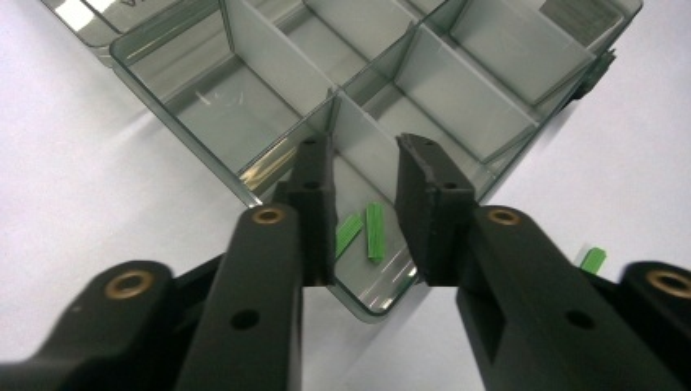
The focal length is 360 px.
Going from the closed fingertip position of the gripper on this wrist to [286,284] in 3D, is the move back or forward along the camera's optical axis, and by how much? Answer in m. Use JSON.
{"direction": "back", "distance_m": 0.048}

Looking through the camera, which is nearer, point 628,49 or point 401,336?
point 401,336

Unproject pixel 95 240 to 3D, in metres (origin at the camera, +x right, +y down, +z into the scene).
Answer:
(-0.100, 0.018, 0.140)

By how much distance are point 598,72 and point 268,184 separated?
15.8 cm

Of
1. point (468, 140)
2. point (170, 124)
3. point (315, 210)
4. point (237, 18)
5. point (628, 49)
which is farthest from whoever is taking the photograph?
point (628, 49)

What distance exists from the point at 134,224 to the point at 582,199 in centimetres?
21.0

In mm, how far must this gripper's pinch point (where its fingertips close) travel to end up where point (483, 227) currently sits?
43

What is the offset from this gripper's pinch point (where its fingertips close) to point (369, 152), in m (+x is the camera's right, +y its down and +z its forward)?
(0.005, -0.013, 0.036)

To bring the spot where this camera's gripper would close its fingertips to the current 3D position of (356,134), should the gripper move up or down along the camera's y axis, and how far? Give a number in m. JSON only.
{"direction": "up", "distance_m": 0.020}

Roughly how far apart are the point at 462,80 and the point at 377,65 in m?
0.036

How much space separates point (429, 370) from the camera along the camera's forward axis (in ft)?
0.471

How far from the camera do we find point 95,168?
148 mm

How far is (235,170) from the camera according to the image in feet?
0.512

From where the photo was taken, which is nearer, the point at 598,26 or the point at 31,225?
the point at 31,225

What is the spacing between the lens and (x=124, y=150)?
0.152 meters

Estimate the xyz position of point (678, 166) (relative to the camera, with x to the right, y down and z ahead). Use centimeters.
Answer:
(18.5, -1.6, 19.5)

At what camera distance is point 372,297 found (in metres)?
0.149

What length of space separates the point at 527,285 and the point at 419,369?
0.331 feet

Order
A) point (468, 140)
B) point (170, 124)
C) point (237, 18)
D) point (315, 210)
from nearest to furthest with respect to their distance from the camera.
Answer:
point (315, 210)
point (170, 124)
point (237, 18)
point (468, 140)

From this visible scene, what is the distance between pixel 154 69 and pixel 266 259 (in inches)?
5.57

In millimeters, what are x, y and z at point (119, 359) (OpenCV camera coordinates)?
(-30, 22, 47)

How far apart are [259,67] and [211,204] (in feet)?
0.219

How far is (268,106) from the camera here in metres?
0.167

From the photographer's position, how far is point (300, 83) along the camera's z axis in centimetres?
14.5

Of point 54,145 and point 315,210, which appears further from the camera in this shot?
point 54,145

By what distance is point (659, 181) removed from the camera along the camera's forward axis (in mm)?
190

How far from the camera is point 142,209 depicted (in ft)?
0.479
